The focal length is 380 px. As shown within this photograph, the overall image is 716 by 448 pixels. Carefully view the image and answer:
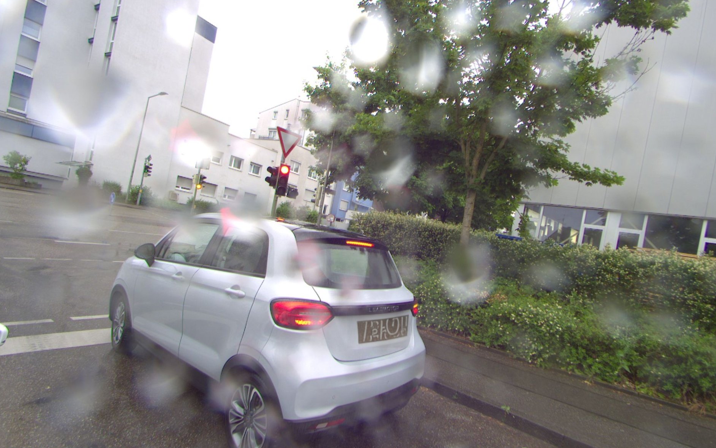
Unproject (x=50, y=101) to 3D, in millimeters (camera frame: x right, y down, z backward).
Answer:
(-24791, -9469, -30800)

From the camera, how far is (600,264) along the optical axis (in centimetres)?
648

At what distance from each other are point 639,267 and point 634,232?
9.85 m

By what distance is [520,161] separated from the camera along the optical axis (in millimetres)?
7526

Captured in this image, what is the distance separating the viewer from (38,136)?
30.3m

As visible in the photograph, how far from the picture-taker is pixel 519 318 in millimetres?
5889

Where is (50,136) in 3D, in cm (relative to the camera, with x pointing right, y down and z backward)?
(-2499, -680, -3097)

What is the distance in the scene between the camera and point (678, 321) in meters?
5.48

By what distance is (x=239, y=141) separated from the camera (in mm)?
40234

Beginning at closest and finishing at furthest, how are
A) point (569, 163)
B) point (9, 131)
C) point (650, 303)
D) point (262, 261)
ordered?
point (262, 261)
point (650, 303)
point (569, 163)
point (9, 131)

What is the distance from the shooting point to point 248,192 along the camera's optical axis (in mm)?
42163

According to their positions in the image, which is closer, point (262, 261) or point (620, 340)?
point (262, 261)

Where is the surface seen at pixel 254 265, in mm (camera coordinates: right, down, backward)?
(-903, 349, -3262)

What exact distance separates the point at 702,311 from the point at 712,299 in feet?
0.75

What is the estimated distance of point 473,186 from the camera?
26.2 ft

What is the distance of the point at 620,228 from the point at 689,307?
33.1 ft

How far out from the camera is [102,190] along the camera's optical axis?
28.4m

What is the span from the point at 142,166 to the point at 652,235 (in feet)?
114

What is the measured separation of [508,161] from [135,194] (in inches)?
1182

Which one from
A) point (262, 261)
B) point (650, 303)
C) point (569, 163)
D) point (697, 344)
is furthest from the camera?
point (569, 163)

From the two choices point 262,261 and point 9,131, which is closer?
point 262,261

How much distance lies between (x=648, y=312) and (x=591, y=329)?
125 centimetres
